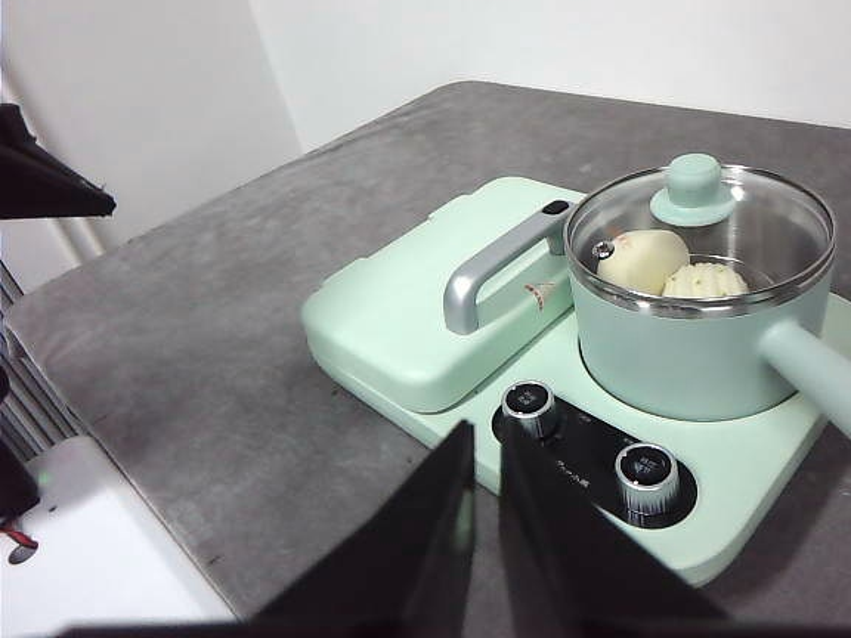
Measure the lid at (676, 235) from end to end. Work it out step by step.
Real size ≈ 15.2 cm
Endpoints: (566, 235), (834, 235)
Apparent size = 834 − 566 = 268 px
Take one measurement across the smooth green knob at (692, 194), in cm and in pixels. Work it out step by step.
Real size ≈ 4.1 cm
Endpoints: (692, 154), (692, 225)
Apparent size = 225 − 154 = 71 px
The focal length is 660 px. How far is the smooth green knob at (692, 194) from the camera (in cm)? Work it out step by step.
Depth = focal length × real size / apparent size = 660 × 4.1 / 71 = 38.1 cm
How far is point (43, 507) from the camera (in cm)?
51.9
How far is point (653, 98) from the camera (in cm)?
93.0
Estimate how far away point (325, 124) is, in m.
1.620
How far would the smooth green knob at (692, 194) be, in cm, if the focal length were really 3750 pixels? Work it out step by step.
Depth = focal length × real size / apparent size = 3750 × 4.1 / 71 = 216.5 cm
